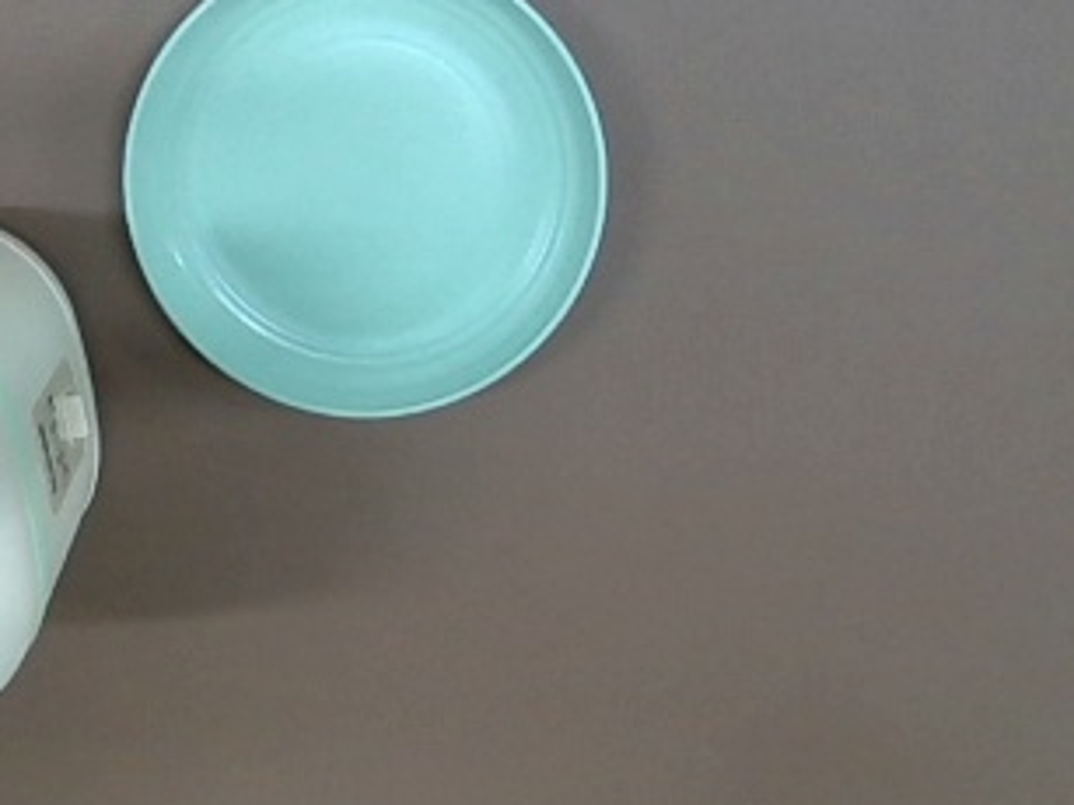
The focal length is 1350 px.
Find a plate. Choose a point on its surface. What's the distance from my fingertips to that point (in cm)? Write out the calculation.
Where the fingertips would meet: at (318, 802), depth ~ 15.5 cm
Plate: at (369, 145), depth ~ 56.8 cm
Ahead = object depth - fingertip depth = 56.8 - 15.5 = 41.3 cm
Right of the fingertips ~ -0.5 cm
Down from the fingertips ~ -13.5 cm
Distance = sqrt(ahead**2 + right**2 + down**2) = sqrt(41.3**2 + (-0.5)**2 + (-13.5)**2) = 43.5 cm
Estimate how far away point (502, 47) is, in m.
0.551
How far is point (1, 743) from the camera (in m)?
0.661
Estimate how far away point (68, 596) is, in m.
0.637
